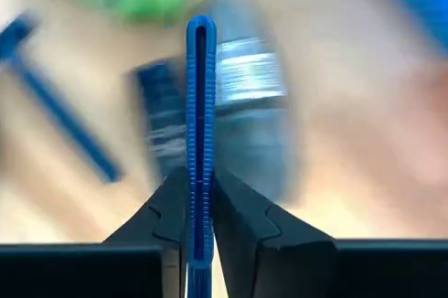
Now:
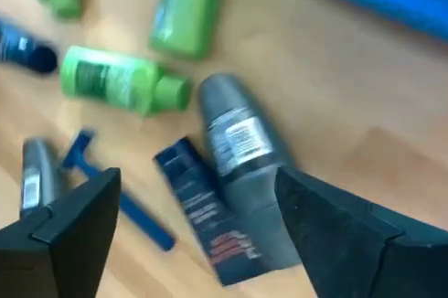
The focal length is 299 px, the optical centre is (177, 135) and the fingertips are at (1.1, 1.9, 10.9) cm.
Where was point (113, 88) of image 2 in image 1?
out of view
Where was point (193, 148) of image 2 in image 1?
[175, 72]
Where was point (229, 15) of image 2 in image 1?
out of view
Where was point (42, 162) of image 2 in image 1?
out of view
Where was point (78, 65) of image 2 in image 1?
out of view
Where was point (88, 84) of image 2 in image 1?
out of view
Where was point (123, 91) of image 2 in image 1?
out of view
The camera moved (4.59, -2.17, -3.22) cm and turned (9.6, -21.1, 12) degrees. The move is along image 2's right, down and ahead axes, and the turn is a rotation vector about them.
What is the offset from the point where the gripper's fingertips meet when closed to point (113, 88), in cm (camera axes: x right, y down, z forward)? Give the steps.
Match in image 1: out of view, so can't triangulate
Estimated depth ≈ 20.3 cm
Right of the camera = (x − centre x) × depth ÷ focal length = (113 − 177) × 20.3 ÷ 299 = -4.3 cm
Down from the camera = (y − centre y) × depth ÷ focal length = (88 − 135) × 20.3 ÷ 299 = -3.2 cm
Offset = (right, down, depth) − fingertips = (-4.3, -3.2, 20.3) − (1.1, 1.9, 10.9) = (-5.4, -5.1, 9.4) cm
Would closing now pinch that exact spot? no
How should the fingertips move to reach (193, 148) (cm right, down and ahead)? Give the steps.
Match in image 1: (175, 72)
Lens distortion: small
Without the rotation = (175, 72) rotated by (-9.6, 21.1, -12) degrees = (280, 111)
Shift in x = 280 − 193 = 87 px
Pixels from centre = 280 − 177 = 103 px
Depth = (focal length × move right − pixels from centre × move ahead) ÷ shift = (299 × 4.59 − 103 × (-3.22)) ÷ 87 = (1372.41 − (-331.66)) ÷ 87 = 1704.07 ÷ 87 = 19.6 cm
Right of the camera = (x − centre x) × depth ÷ focal length = (193 − 177) × 19.6 ÷ 299 = 1.0 cm
Down from the camera = (y − centre y) × depth ÷ focal length = (148 − 135) × 19.6 ÷ 299 = 0.9 cm
Offset = (right, down, depth) − fingertips = (1.0, 0.9, 19.6) − (1.1, 1.9, 10.9) = (-0.1, -1.0, 8.7) cm
Would closing now pinch that exact spot? no
